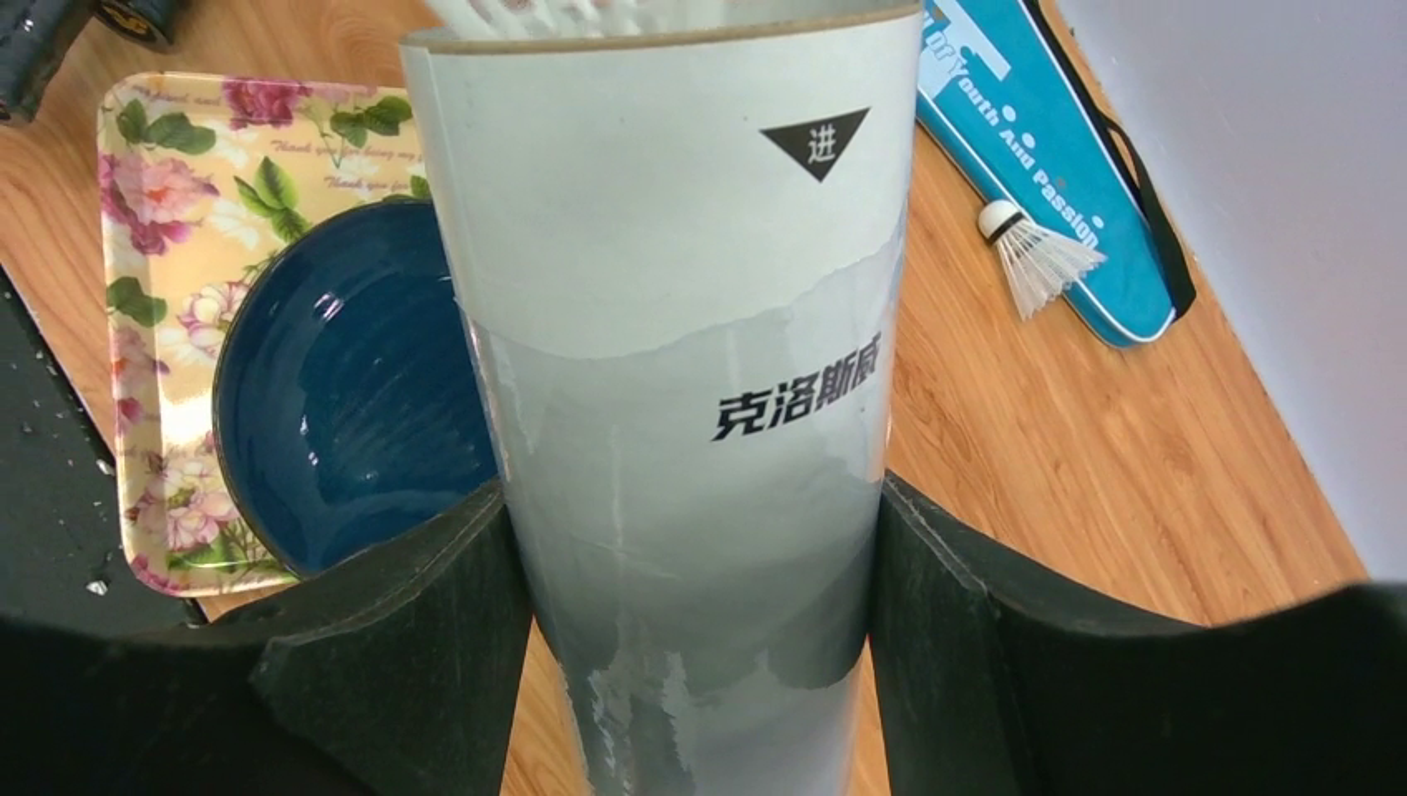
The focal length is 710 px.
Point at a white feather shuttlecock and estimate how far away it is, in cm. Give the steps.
Pixel: (1047, 261)
Edge pixels: (998, 201), (1065, 290)
Apparent size = √((1065 - 998)² + (290 - 201)²) = 111 px
Real size ≈ 7.6 cm
Distance = focal length × real size / apparent size = 710 × 7.6 / 111 = 48.6 cm
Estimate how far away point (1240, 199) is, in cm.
56.8
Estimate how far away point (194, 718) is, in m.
0.05
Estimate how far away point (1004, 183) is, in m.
0.49
